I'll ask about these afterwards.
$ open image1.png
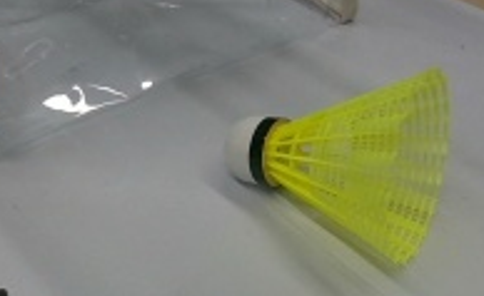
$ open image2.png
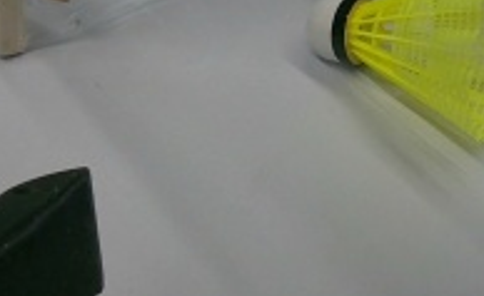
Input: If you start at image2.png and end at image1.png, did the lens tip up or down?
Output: up
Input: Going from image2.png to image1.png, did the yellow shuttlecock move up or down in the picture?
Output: down
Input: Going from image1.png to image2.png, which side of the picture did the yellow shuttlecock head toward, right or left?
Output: right
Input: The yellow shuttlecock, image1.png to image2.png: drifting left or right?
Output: right
